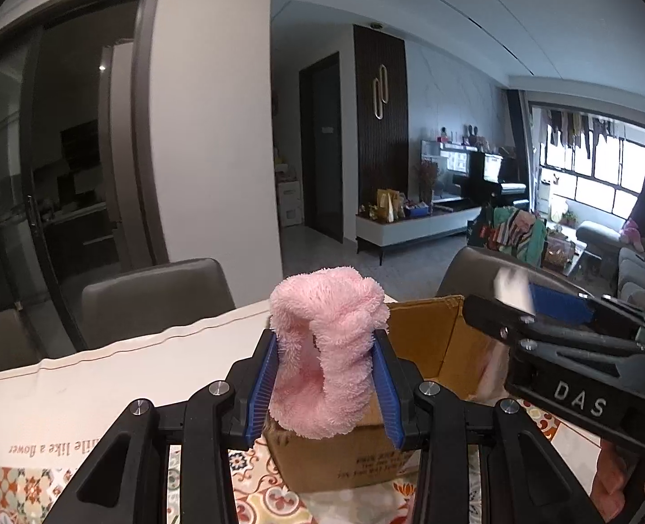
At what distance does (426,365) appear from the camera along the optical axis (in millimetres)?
344

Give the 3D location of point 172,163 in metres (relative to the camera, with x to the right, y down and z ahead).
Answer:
(-0.667, -0.439, 1.047)

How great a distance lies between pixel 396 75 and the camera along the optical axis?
2.247 meters

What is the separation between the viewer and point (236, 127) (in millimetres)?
1133

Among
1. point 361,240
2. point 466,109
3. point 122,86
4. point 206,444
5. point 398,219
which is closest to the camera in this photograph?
point 206,444

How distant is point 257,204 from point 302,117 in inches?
90.08

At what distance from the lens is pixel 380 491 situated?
21.7 centimetres

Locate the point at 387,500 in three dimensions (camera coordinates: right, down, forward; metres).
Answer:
(0.069, 0.252, 0.205)

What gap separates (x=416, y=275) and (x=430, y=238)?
0.630 meters

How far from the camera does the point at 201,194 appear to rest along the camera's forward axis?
3.818 ft

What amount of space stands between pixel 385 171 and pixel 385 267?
3.134ft

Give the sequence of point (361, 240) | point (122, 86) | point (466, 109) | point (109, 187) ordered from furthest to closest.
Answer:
point (466, 109)
point (361, 240)
point (109, 187)
point (122, 86)

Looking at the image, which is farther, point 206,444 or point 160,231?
point 160,231

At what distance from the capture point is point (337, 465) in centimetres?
18.4

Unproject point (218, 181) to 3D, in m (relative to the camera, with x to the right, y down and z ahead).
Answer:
(-0.484, -0.374, 1.185)

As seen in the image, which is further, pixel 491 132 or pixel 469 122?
pixel 491 132

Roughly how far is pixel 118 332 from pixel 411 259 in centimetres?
247.4

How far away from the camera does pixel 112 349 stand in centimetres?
41.3

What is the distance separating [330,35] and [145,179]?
2.392 meters

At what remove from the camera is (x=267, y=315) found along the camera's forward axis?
0.544 meters

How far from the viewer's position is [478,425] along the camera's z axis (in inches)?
2.41

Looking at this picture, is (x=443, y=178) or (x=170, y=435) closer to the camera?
(x=170, y=435)

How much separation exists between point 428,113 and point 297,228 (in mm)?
2161
